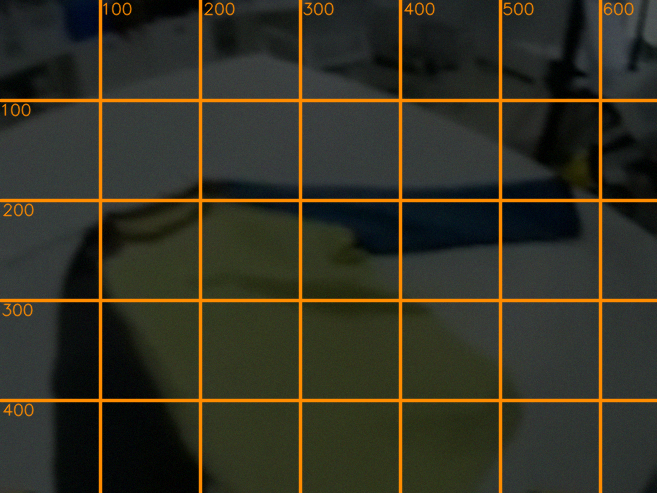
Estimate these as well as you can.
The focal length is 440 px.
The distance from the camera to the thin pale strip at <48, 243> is 43.3 centimeters.
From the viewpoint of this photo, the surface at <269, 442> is 25.8 centimeters away.
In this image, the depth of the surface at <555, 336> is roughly 35.6 centimeters.
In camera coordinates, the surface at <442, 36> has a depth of 309.7 centimeters.
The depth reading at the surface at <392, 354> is 32.0 centimeters.
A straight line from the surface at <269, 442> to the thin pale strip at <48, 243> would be 36.4 centimeters long.
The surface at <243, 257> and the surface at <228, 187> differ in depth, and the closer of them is the surface at <243, 257>.
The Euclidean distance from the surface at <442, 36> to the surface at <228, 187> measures 322.6 centimeters.
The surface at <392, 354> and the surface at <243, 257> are 17.2 centimeters apart.
